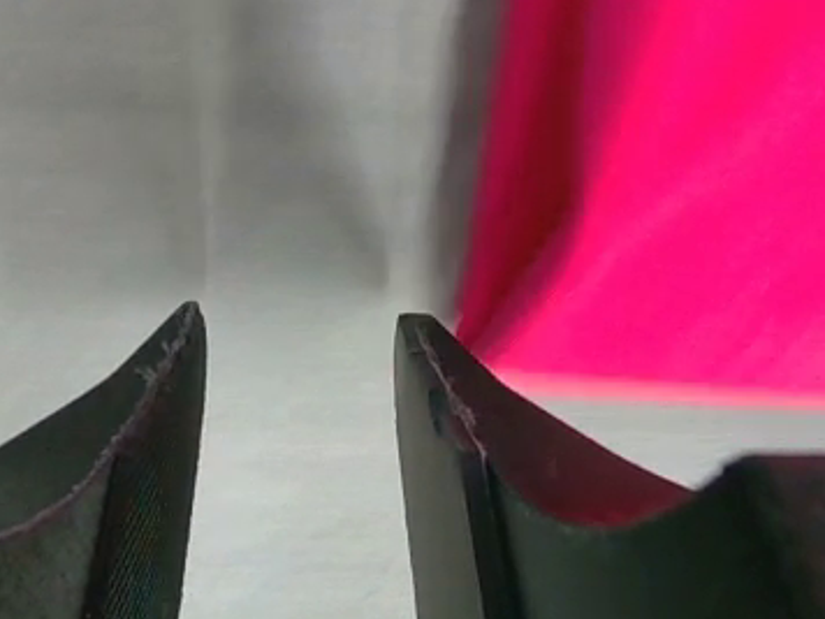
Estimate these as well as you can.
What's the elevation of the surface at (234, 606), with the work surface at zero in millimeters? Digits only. 0
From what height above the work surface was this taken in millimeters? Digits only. 127
